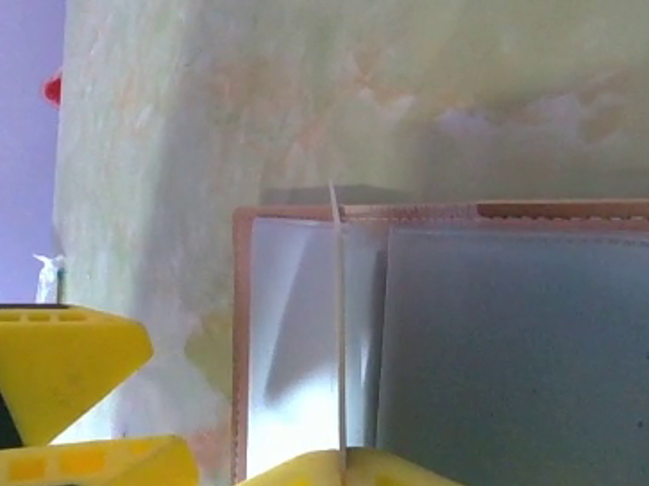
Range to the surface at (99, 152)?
42.4 cm
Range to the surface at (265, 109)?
20.3 cm
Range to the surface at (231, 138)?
22.6 cm
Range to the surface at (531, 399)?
9.9 cm
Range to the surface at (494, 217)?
11.2 cm
